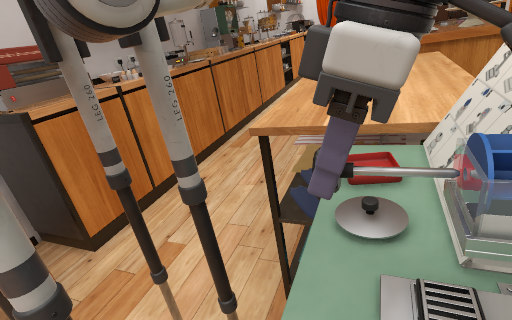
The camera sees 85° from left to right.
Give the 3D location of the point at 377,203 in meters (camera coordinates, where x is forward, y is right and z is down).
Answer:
(0.471, 0.204, 0.073)

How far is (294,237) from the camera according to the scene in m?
1.610

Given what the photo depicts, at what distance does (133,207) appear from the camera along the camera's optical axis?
0.782 meters

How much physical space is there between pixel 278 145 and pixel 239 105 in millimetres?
970

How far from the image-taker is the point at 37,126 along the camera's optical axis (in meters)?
1.481

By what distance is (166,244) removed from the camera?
174.5 cm

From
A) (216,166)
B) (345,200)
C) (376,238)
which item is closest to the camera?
(376,238)

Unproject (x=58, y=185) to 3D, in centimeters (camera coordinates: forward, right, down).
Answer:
(158.0, -111.3, 14.4)

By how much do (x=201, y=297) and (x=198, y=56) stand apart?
283.8cm

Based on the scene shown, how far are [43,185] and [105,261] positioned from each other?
0.575m

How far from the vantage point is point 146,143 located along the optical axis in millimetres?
2173

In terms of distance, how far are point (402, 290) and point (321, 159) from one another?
0.836ft

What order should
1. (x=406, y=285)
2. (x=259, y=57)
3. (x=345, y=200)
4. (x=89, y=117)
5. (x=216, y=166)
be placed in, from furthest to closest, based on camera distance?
(x=259, y=57), (x=216, y=166), (x=89, y=117), (x=345, y=200), (x=406, y=285)

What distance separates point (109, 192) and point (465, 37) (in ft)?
7.775

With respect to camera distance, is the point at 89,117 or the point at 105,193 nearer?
the point at 89,117

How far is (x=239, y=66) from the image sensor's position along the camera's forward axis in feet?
11.721

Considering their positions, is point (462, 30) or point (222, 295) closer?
point (222, 295)

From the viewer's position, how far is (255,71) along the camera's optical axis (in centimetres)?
402.8

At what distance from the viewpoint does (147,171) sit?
2.185 meters

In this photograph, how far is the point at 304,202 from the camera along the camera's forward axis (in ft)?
3.662

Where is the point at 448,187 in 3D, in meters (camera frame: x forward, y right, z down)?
(0.249, 0.171, 0.024)

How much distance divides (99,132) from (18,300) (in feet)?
1.382
